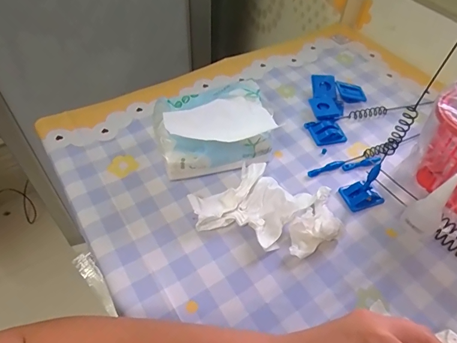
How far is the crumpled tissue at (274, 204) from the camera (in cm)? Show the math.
Opposite edges: (188, 194), (335, 237)
True size ≈ 17.0 cm
Size in the image = √((335 - 188)² + (237 - 194)²) = 153 px
Focal length ≈ 360 px
Distance from the camera = focal length · true size / size in the image = 360 · 17.0 / 153 = 40.0 cm
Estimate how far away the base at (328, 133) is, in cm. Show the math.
Opposite edges: (304, 124), (346, 140)
True size ≈ 6.2 cm
Size in the image = √((346 - 304)² + (140 - 124)²) = 45 px
Distance from the camera = focal length · true size / size in the image = 360 · 6.2 / 45 = 49.6 cm
